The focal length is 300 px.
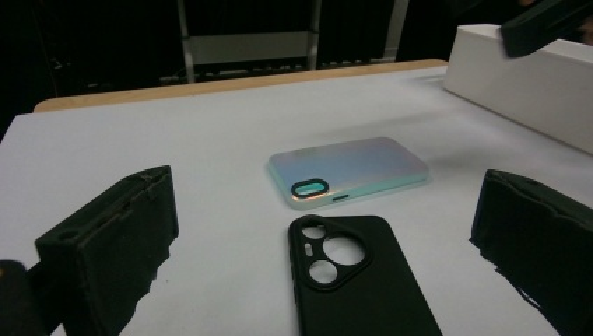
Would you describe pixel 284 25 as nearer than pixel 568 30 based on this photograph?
No

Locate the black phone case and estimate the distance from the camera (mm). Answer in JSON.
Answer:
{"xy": [357, 279], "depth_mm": 187}

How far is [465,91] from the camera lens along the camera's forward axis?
464 mm

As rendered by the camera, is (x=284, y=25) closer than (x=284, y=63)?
Yes

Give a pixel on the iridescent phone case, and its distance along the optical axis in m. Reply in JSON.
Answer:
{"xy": [348, 171], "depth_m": 0.281}

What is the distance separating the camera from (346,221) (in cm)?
22.9

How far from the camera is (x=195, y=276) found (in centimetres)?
19.3

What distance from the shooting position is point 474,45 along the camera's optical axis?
0.430 meters

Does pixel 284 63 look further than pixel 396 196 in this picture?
Yes

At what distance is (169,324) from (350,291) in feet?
0.341

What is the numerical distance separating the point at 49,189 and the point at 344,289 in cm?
24.9

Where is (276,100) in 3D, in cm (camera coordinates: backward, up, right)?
(-42.6, 9.6, -2.9)

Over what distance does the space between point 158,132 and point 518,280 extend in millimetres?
339

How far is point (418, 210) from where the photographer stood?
0.844 feet

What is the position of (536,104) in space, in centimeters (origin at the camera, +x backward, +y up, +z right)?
(-38.3, 8.2, 30.5)

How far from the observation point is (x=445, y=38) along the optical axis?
1.214m

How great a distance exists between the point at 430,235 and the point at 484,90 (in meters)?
0.311

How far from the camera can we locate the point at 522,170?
31.9cm

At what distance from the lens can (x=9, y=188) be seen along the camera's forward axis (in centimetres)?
24.7
